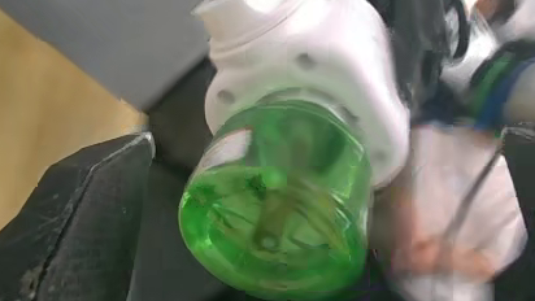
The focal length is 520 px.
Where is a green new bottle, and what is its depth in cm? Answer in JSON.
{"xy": [277, 197], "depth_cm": 10.4}
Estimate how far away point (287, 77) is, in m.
0.131
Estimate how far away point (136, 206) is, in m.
0.095
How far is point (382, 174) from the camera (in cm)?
14.1
